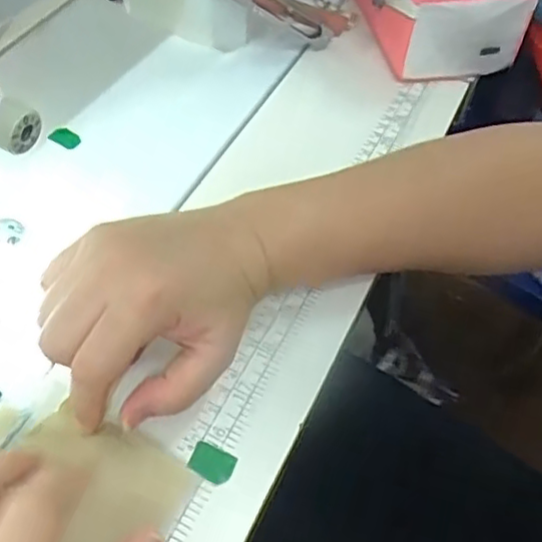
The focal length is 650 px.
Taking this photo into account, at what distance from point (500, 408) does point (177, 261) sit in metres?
0.481

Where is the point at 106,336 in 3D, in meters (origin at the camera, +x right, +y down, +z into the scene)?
(-0.068, 0.027, 0.272)

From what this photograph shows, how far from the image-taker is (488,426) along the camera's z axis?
2.264 ft

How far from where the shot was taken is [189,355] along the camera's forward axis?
29.3 cm

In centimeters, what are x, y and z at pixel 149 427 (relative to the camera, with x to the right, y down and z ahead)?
(-5.5, 7.1, 30.3)

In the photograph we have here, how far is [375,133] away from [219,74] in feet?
0.393

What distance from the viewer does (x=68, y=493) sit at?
0.241 m

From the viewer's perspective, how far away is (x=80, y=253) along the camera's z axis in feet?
0.978

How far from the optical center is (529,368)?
61.3cm

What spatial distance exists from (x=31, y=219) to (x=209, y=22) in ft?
0.664

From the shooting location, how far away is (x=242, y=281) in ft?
1.012

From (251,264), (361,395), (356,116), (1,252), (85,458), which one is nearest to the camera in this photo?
(85,458)

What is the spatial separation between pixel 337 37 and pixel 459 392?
15.53 inches

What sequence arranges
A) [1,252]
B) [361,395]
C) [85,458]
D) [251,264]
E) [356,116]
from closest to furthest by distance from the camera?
[85,458] < [251,264] < [1,252] < [356,116] < [361,395]

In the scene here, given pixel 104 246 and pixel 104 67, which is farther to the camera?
pixel 104 67

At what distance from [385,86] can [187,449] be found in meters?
0.299

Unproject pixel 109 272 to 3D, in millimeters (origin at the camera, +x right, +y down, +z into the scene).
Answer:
(-69, 0, 281)

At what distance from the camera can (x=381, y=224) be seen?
0.333 m

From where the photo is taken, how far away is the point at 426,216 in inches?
12.93

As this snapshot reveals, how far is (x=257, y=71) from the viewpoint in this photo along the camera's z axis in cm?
46.6

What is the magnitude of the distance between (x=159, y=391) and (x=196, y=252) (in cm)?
6.4

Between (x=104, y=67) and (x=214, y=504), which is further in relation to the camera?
(x=104, y=67)

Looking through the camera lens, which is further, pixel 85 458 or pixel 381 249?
pixel 381 249
